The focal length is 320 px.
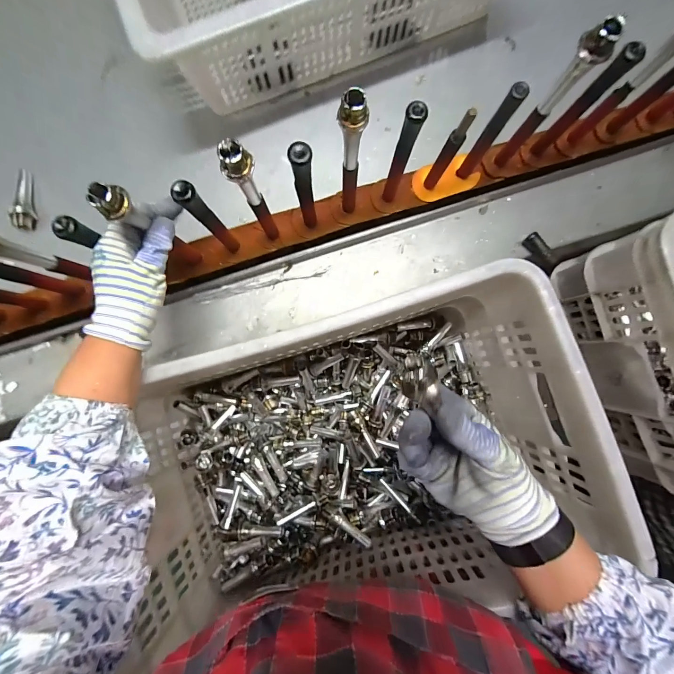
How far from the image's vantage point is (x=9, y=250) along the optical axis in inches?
10.93

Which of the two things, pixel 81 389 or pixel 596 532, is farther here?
pixel 596 532

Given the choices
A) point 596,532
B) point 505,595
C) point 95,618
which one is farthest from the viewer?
point 596,532

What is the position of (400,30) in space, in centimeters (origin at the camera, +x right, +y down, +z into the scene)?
(8.6, -41.6, 44.0)

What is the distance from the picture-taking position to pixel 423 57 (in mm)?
474

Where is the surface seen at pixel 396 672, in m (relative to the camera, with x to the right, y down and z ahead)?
(0.033, 0.188, 0.180)

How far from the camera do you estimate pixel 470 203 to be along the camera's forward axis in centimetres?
44.7

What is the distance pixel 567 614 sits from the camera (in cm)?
25.3

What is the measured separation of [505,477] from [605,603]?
12.5 centimetres

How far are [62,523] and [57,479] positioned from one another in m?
0.036

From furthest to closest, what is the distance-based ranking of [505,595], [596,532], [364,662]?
[596,532]
[505,595]
[364,662]

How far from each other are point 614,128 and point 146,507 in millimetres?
704

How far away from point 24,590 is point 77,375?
14.5cm

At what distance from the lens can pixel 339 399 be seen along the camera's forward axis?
21.56 inches

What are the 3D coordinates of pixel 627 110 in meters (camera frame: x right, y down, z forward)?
(0.362, -0.281, 0.405)

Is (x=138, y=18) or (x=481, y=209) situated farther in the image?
(x=481, y=209)

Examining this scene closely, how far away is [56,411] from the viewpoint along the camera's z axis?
25.2 centimetres

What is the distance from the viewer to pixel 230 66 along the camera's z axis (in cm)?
39.5

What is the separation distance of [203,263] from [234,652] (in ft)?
1.256

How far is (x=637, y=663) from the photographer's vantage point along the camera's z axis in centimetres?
22.4

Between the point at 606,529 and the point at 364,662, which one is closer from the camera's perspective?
the point at 364,662

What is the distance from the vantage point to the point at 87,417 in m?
0.260

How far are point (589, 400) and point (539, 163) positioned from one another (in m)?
0.314
